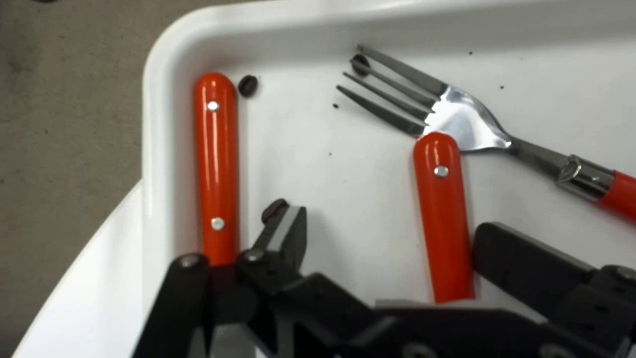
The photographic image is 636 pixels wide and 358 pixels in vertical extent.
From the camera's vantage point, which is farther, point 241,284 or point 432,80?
point 432,80

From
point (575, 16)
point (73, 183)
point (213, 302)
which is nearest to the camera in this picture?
point (213, 302)

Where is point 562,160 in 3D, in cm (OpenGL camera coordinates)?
(9.4, 0.7, -13.9)

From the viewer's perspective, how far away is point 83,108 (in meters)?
1.00

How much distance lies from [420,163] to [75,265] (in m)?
0.15

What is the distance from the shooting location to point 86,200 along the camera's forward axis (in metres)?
0.98

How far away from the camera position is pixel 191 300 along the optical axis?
9.5cm

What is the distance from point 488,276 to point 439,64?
0.288 feet

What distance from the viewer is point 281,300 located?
0.10 m

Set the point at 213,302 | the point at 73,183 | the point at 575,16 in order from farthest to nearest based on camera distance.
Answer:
the point at 73,183 > the point at 575,16 > the point at 213,302

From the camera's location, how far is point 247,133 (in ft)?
0.53

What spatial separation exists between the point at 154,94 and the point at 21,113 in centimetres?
118.3

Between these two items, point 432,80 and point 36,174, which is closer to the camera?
point 432,80

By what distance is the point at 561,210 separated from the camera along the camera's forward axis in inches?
5.60

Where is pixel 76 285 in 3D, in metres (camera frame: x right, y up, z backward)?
(-0.105, -0.046, -0.158)

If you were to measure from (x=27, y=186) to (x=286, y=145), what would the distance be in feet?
3.79

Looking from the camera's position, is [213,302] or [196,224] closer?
[213,302]

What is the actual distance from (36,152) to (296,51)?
1.15 meters

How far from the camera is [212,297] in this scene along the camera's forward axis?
0.334 ft

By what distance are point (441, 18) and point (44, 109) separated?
47.35 inches

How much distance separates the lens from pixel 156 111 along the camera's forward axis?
0.14 meters

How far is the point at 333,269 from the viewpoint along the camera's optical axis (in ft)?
0.49

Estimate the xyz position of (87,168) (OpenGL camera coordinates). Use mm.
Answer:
(-623, 29, -989)
